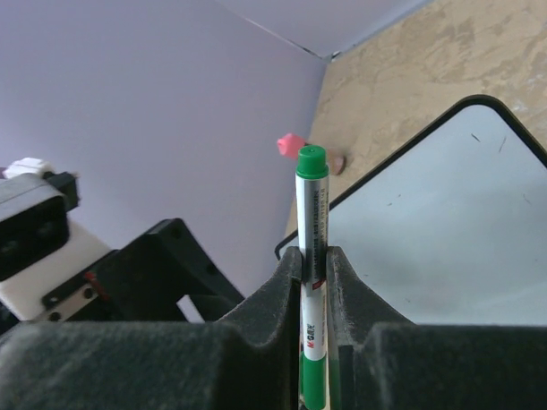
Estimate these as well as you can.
Question: camera to point x=490, y=138 longer than camera to point x=130, y=106?
A. No
B. Yes
Answer: A.

Question: Quick sanity check: point x=384, y=229 more than 20 cm out from the camera?
A. Yes
B. No
Answer: A.

Question: Please determine how far apart point x=455, y=160 and point x=490, y=138 are.
A. 2.9 cm
B. 5.0 cm
Answer: A.

